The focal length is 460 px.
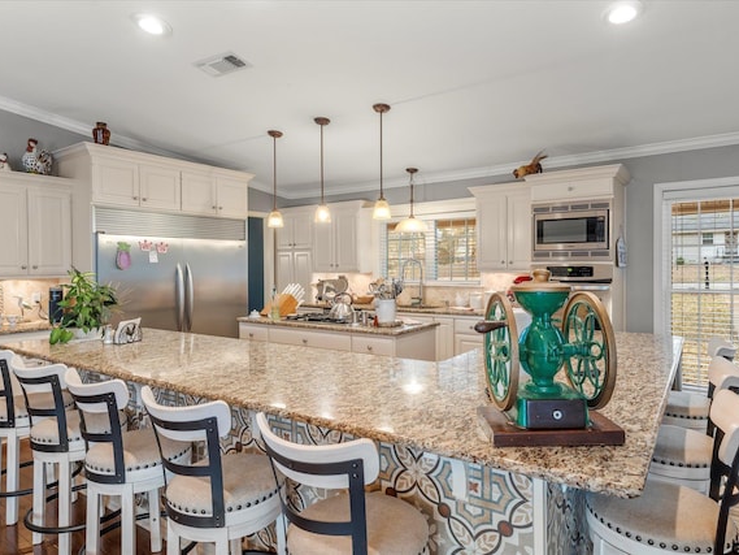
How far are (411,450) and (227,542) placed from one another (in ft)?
2.16

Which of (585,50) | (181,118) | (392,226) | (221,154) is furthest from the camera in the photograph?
(392,226)

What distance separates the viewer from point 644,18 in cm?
238

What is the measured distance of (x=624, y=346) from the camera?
2.69m

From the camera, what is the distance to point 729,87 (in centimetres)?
314

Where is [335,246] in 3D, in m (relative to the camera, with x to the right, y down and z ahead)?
(-0.46, -0.43, 6.29)

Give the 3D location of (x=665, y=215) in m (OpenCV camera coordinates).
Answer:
(2.89, -0.61, 4.41)

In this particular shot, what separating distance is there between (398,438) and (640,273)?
13.8 ft

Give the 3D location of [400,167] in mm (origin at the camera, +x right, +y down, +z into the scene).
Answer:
(381, -1340, 5559)

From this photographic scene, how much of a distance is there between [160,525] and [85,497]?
0.90 m

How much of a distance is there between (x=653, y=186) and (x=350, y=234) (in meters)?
3.51

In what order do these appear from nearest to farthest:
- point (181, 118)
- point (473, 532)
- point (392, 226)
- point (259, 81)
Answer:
1. point (473, 532)
2. point (259, 81)
3. point (181, 118)
4. point (392, 226)

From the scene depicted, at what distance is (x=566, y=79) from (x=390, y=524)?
304 cm

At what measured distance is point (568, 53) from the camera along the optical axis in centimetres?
279

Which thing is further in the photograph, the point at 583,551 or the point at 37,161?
the point at 37,161

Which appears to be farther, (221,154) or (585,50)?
(221,154)

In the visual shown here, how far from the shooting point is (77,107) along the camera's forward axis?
423cm

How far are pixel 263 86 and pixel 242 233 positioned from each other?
2.41m

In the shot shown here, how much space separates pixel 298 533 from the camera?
51.0 inches

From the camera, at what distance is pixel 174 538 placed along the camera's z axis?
1.71 meters

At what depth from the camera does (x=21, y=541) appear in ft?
7.88

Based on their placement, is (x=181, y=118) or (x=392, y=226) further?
(x=392, y=226)

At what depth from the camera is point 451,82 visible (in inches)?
129
